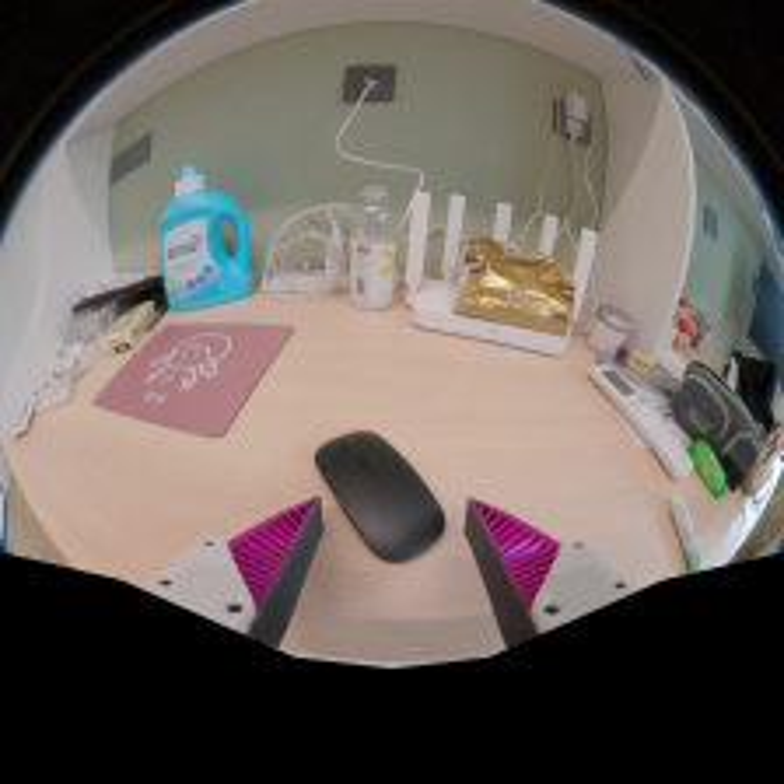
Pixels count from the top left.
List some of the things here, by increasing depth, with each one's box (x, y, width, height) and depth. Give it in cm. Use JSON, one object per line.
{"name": "black computer mouse", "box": [315, 430, 129, 134], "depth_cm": 18.7}
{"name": "pink mouse pad", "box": [94, 322, 200, 116], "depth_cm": 30.3}
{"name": "gold foil package", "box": [455, 238, 119, 98], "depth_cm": 34.4}
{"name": "small glass jar", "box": [588, 304, 42, 53], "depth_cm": 36.2}
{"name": "clear plastic bottle", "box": [350, 186, 49, 122], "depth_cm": 37.9}
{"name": "white wifi router", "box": [406, 192, 192, 165], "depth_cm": 40.7}
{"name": "blue detergent bottle", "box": [158, 161, 98, 151], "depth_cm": 41.9}

